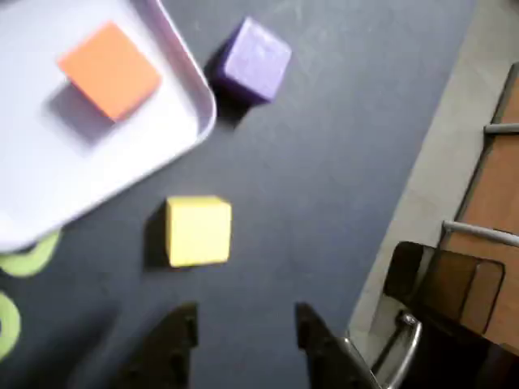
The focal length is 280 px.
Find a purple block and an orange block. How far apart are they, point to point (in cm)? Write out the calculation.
Purple block: pixel (255, 59), depth ≈ 10.9 cm
Orange block: pixel (110, 70), depth ≈ 8.8 cm
Offset across the image ≈ 4.7 cm
Depth offset = 10.9 - 8.8 = 2.1 cm
Straight-line distance = √(offset across the image² + depth offset²) = √(4.7² + 2.1²) = 5.1 cm
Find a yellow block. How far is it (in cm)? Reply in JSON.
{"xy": [198, 230], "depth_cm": 11.2}
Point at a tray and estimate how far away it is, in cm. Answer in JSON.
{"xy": [97, 162], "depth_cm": 11.3}
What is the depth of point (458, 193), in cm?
95.7
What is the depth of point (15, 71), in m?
0.10
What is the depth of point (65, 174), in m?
0.11
